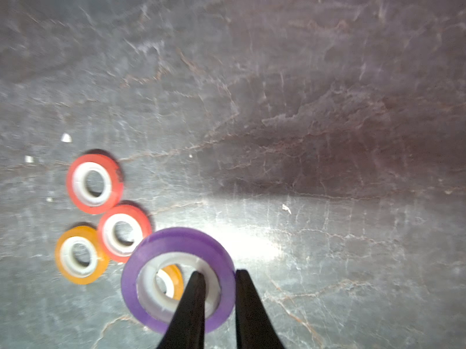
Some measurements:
### If the camera panned right, would the red roll at (95, 205)'s distance from the centre of the view grow?
yes

### Would the lens need a shorter focus distance for the red roll at (95, 205) than for the purple roll at (184, 246)?
no

### For the red roll at (95, 205) to come late in a sideways sweep across the picture, which side should the sweep start on, left or right?
right

